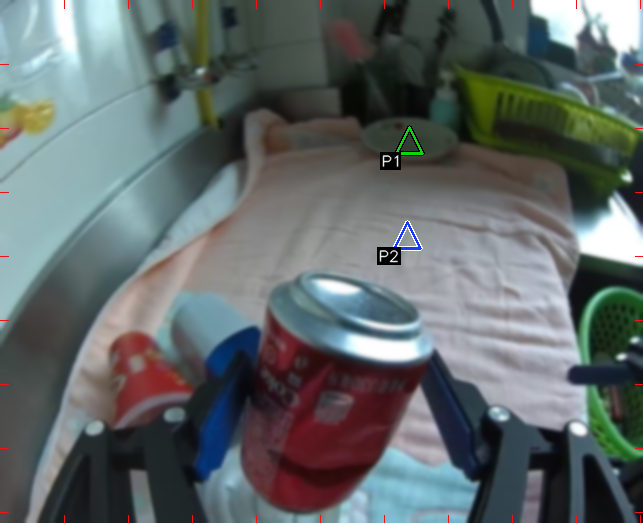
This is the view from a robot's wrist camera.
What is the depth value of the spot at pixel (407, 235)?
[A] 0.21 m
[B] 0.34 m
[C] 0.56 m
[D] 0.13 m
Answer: [B]
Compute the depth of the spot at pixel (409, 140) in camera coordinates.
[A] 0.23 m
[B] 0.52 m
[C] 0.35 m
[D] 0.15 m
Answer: [B]
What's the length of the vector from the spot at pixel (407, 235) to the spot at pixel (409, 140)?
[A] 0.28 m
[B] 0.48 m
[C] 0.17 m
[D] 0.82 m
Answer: [A]
